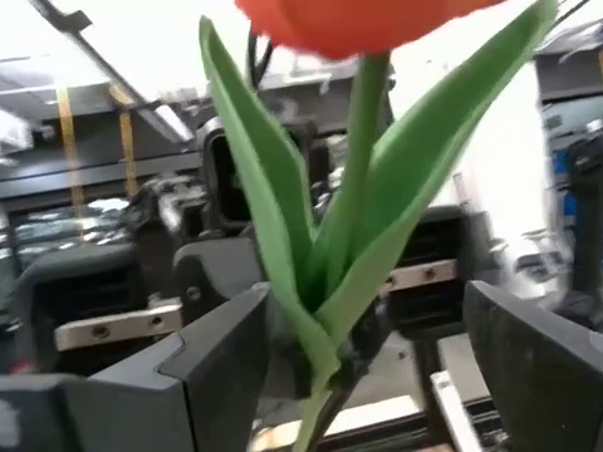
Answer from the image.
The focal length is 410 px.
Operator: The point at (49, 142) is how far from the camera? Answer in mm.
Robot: 4328 mm
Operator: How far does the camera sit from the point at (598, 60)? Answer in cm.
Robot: 426.5 cm
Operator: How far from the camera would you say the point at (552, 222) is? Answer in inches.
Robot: 144.7 in
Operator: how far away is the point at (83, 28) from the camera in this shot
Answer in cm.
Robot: 201.1 cm
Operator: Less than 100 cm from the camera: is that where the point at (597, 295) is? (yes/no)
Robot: yes
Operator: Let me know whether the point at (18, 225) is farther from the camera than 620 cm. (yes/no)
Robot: no
